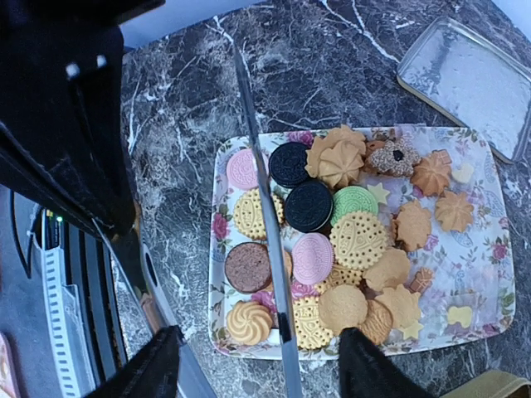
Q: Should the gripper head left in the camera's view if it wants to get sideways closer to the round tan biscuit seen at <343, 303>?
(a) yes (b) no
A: (b)
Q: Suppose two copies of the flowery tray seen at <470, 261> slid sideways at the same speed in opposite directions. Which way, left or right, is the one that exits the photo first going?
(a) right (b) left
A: (a)
